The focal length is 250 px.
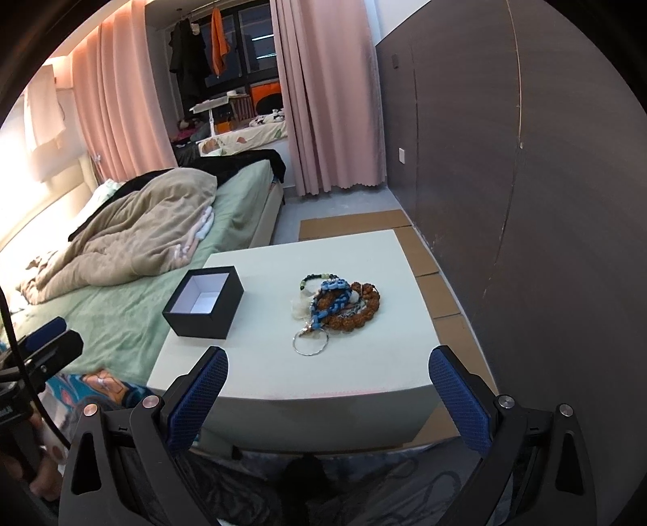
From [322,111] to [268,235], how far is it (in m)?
1.004

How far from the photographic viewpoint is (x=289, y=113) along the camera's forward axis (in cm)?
142.7

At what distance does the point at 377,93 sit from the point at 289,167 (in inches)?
34.92

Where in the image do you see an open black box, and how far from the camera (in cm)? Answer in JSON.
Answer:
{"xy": [204, 302], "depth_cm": 43.5}

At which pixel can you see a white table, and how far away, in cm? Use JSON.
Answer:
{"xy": [364, 372], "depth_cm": 28.9}

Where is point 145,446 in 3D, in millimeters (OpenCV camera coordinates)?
(-50, 46, 43)

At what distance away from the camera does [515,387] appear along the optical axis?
0.505m

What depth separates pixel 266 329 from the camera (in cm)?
37.1

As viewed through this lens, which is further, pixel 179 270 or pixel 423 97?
pixel 423 97

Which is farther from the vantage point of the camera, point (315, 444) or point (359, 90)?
point (359, 90)

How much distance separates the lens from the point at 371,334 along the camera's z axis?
33.5cm

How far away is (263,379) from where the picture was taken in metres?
0.300

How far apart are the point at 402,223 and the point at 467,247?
668 mm

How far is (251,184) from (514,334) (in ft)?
3.831

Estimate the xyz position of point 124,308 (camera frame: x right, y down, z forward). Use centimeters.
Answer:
(-48.9, 7.2, 45.4)

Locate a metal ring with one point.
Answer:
[310, 345]

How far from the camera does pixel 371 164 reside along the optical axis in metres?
1.701

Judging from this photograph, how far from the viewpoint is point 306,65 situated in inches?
47.24

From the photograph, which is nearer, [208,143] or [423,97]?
[423,97]

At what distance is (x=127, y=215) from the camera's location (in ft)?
2.403
